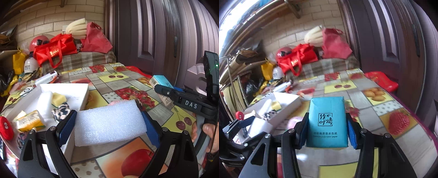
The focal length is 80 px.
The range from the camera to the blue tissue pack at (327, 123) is 9.5 cm.
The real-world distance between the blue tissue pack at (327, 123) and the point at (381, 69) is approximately 79.6 cm.
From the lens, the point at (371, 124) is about 18.2 cm away.
